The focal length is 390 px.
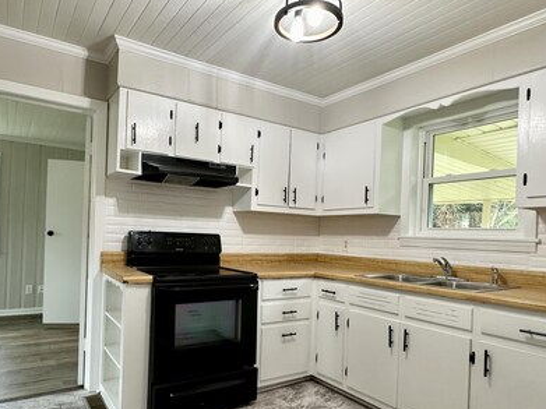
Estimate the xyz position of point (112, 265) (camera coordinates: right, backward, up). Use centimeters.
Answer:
(-116, -264, -45)

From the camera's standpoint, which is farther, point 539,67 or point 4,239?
point 4,239

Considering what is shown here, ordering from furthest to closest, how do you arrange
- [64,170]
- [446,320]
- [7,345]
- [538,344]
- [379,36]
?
1. [64,170]
2. [7,345]
3. [379,36]
4. [446,320]
5. [538,344]

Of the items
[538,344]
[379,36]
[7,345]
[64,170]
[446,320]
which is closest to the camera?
[538,344]

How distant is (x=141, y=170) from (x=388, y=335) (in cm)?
192

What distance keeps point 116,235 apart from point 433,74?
2.54 m

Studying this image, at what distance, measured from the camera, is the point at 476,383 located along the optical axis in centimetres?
200

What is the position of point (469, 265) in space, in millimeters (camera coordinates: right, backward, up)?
(1303, -2695, -426)

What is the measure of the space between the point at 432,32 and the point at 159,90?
5.89 ft

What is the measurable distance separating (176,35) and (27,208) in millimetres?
3654

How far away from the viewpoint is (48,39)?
2558 millimetres

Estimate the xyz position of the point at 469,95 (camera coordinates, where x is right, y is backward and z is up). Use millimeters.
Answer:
(1264, -2722, 693)

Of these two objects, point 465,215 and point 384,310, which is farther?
point 465,215

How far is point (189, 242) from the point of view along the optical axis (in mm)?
2965

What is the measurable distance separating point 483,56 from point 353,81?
3.17 feet

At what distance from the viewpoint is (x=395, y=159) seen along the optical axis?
3282mm

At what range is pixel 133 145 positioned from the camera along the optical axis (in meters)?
2.56

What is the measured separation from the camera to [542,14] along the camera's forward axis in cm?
236

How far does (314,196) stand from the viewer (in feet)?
11.7

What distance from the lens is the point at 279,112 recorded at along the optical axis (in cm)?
342

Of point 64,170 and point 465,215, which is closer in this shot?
point 465,215

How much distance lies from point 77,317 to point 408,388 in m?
3.71

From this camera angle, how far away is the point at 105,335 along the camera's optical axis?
257cm
